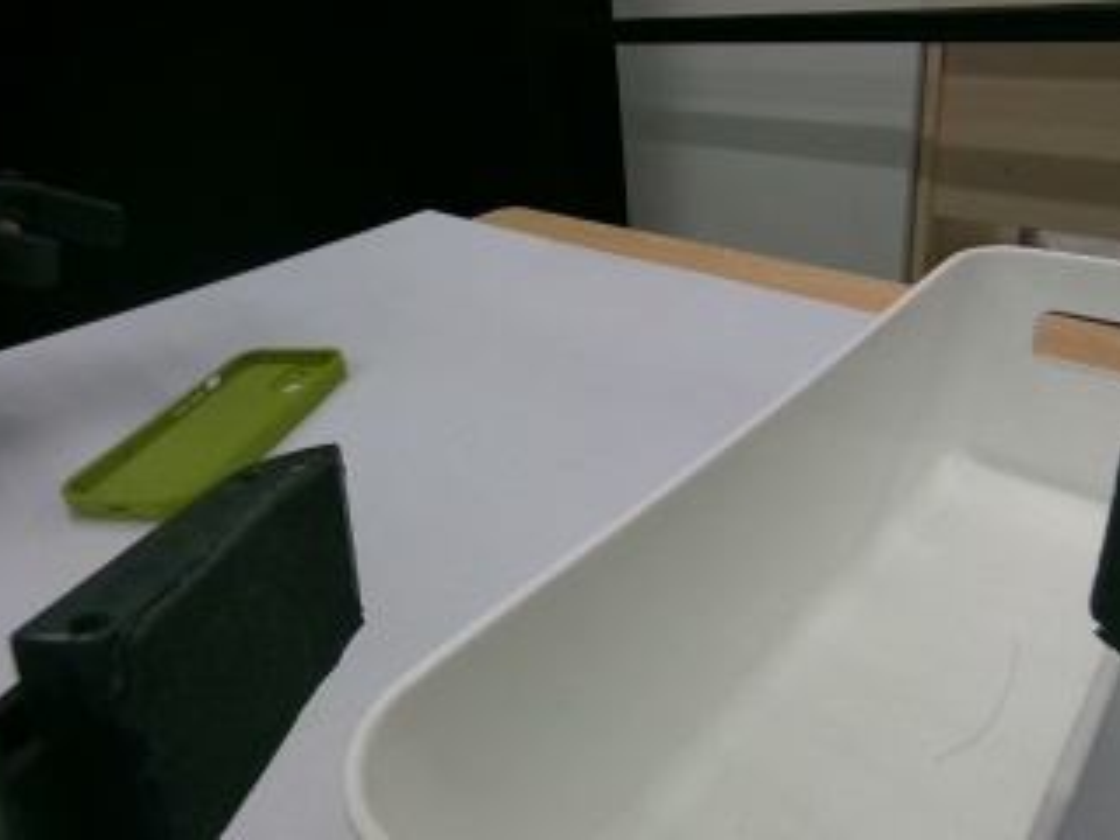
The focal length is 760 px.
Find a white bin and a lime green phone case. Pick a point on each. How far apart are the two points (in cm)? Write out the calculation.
White bin: pixel (806, 663), depth ≈ 24.3 cm
Lime green phone case: pixel (236, 414), depth ≈ 42.4 cm
Difference in the image plane ≈ 29.3 cm
Depth difference = 42.4 - 24.3 = 18.1 cm
Straight-line distance = √(difference in the image plane² + depth difference²) = √(29.3² + 18.1²) = 34.4 cm
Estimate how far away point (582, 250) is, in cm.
61.3
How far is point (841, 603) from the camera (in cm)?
26.2
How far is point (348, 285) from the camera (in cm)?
59.4
